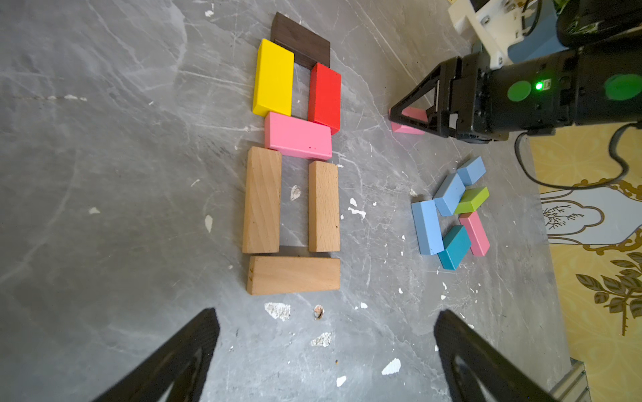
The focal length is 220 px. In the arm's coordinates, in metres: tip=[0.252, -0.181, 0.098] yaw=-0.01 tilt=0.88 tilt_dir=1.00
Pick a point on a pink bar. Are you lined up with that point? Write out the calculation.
Pink bar: pixel (302, 138)
Going straight down, the gripper lands at: (264, 294)
Error right in the picture ≈ 0.025 m
Error up in the picture ≈ 0.115 m
Picture right, in the arm's axes = (cos(yaw), sin(yaw)) = (cos(-0.01), sin(-0.01)) = (1.000, -0.010)
Picture up, in the arm's axes = (-sin(yaw), cos(yaw)) = (0.010, 1.000)
Move = error right · picture right + error up · picture up = 0.025 · (1.000, -0.010) + 0.115 · (0.010, 1.000) = (0.026, 0.115) m
Goal = tip + move = (0.252, -0.181) + (0.026, 0.115) = (0.278, -0.066) m
Length of the move = √(0.026² + 0.115²) = 0.118 m
Lined up (within 0.02 m)? 0.118 ≥ 0.02, so no
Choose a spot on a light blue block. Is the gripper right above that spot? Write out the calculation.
Light blue block: pixel (424, 211)
Going straight down, the gripper lands at: (264, 294)
Error right in the picture ≈ 0.191 m
Error up in the picture ≈ 0.071 m
Picture right, in the arm's axes = (cos(yaw), sin(yaw)) = (cos(-0.01), sin(-0.01)) = (1.000, -0.010)
Picture up, in the arm's axes = (-sin(yaw), cos(yaw)) = (0.010, 1.000)
Move = error right · picture right + error up · picture up = 0.191 · (1.000, -0.010) + 0.071 · (0.010, 1.000) = (0.192, 0.069) m
Goal = tip + move = (0.252, -0.181) + (0.192, 0.069) = (0.444, -0.112) m
Length of the move = √(0.192² + 0.069²) = 0.204 m
Lined up (within 0.02 m)? 0.204 ≥ 0.02, so no
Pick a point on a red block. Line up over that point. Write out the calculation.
Red block: pixel (324, 105)
Going straight down, the gripper lands at: (264, 294)
Error right in the picture ≈ 0.047 m
Error up in the picture ≈ 0.153 m
Picture right, in the arm's axes = (cos(yaw), sin(yaw)) = (cos(-0.01), sin(-0.01)) = (1.000, -0.010)
Picture up, in the arm's axes = (-sin(yaw), cos(yaw)) = (0.010, 1.000)
Move = error right · picture right + error up · picture up = 0.047 · (1.000, -0.010) + 0.153 · (0.010, 1.000) = (0.049, 0.153) m
Goal = tip + move = (0.252, -0.181) + (0.049, 0.153) = (0.301, -0.028) m
Length of the move = √(0.049² + 0.153²) = 0.161 m
Lined up before moving (within 0.02 m)? 0.161 ≥ 0.02, so no
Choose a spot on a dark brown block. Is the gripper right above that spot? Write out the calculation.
Dark brown block: pixel (293, 37)
Going straight down, the gripper lands at: (264, 294)
Error right in the picture ≈ 0.013 m
Error up in the picture ≈ 0.209 m
Picture right, in the arm's axes = (cos(yaw), sin(yaw)) = (cos(-0.01), sin(-0.01)) = (1.000, -0.010)
Picture up, in the arm's axes = (-sin(yaw), cos(yaw)) = (0.010, 1.000)
Move = error right · picture right + error up · picture up = 0.013 · (1.000, -0.010) + 0.209 · (0.010, 1.000) = (0.015, 0.209) m
Goal = tip + move = (0.252, -0.181) + (0.015, 0.209) = (0.267, 0.028) m
Length of the move = √(0.015² + 0.209²) = 0.210 m
Lined up (within 0.02 m)? 0.210 ≥ 0.02, so no
